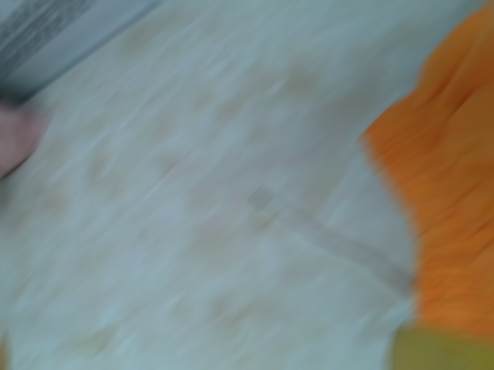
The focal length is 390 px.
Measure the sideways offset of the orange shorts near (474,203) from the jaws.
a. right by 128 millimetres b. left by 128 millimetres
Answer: a
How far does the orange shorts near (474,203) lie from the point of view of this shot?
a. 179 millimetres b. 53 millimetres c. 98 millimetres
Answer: a
